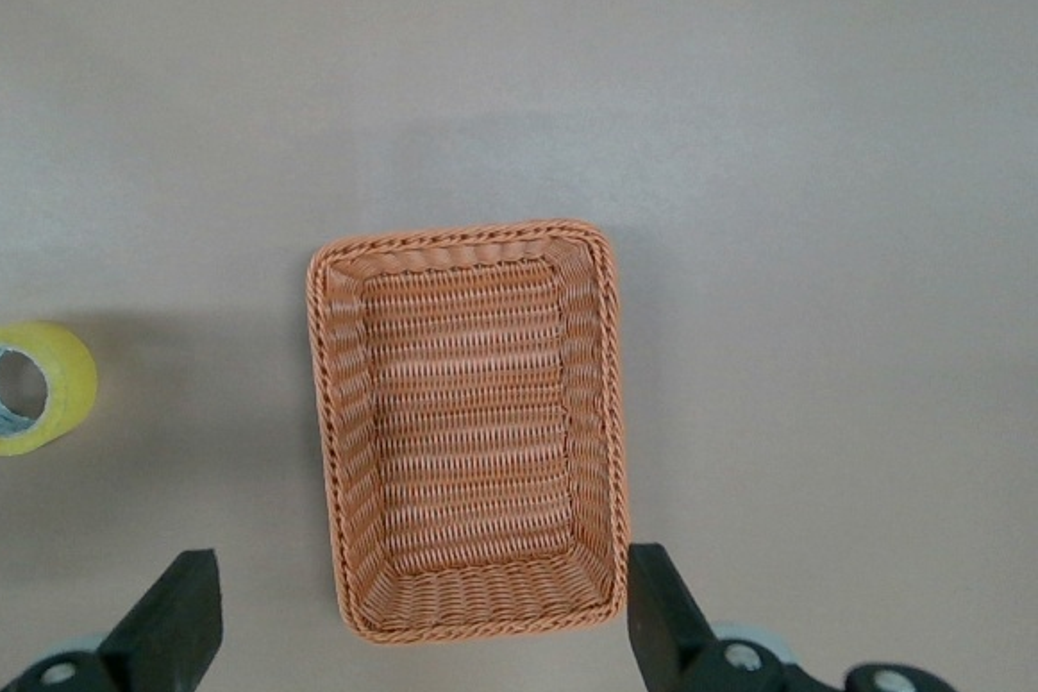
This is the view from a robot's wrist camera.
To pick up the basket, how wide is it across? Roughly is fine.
About 24 cm, judging by the image.
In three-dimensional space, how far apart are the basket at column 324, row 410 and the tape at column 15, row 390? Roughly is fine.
~30 cm
